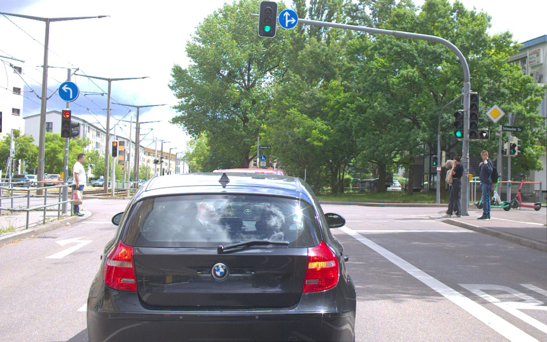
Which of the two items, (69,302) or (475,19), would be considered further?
(475,19)

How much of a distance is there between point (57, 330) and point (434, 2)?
65524 millimetres

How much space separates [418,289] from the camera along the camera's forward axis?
39.7ft

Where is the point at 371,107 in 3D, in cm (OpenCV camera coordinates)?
(628, -379, 6169)

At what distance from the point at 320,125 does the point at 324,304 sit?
59030 millimetres

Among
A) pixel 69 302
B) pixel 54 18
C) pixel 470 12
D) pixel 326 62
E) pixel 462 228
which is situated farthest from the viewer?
pixel 326 62

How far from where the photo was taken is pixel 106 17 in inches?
2076

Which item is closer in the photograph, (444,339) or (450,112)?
(444,339)

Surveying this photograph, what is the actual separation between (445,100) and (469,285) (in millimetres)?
47218

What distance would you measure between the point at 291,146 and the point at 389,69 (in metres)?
14.8

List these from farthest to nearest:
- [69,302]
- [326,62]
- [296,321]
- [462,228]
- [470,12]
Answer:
[326,62] → [470,12] → [462,228] → [69,302] → [296,321]

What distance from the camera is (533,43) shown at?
213 feet

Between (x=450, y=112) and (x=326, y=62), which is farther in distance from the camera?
(x=326, y=62)

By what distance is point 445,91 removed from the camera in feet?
194

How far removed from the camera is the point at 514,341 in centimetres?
852

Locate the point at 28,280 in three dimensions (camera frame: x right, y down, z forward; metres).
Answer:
(-3.08, 1.42, 12.39)

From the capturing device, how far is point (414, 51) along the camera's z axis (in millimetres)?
56684

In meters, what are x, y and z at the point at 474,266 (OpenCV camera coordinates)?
(3.11, 1.51, 14.98)

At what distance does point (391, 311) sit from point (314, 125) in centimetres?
5438

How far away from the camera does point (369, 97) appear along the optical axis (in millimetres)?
58665

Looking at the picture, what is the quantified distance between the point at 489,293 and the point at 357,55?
49182 millimetres

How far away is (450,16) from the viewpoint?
191 ft

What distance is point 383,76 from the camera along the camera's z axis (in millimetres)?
58330
